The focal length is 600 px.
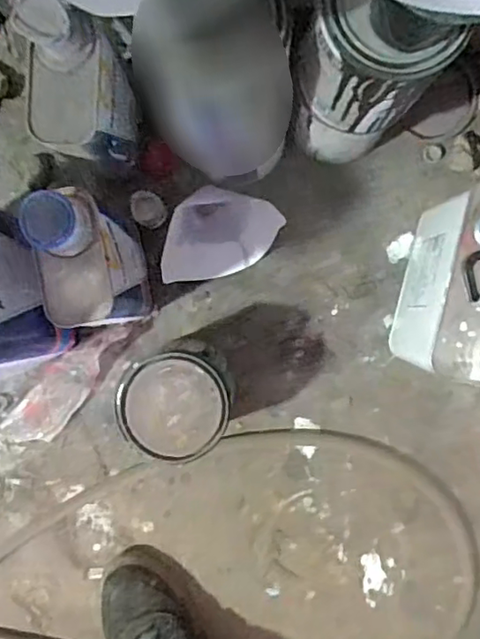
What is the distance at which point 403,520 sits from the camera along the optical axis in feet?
2.30

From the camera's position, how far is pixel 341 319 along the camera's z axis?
2.231 ft

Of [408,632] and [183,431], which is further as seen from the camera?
[408,632]

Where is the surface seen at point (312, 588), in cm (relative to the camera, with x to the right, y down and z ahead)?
(8.6, 31.8, 70.3)

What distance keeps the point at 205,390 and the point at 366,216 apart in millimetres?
281

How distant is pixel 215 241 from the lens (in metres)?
0.68

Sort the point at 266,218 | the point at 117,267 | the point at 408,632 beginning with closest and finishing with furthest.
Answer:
the point at 117,267 < the point at 266,218 < the point at 408,632

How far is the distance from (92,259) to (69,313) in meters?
0.05

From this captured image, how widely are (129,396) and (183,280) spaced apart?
169mm

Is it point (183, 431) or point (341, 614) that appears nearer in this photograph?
point (183, 431)

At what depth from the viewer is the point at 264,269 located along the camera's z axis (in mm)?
683

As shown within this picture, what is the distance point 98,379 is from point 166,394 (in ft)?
0.54

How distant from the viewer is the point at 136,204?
663 mm

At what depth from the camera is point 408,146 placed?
2.195 feet

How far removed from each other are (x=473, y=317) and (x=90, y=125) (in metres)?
0.37

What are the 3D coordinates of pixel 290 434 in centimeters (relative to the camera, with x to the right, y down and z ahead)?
(5.9, 13.4, 69.1)

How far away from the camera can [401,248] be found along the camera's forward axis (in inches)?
26.49

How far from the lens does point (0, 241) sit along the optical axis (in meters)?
0.56

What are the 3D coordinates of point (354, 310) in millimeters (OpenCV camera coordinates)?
(130, -11, 678)

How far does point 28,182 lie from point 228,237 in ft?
0.77

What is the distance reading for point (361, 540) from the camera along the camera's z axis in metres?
0.70

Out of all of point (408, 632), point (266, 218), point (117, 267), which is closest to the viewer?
point (117, 267)
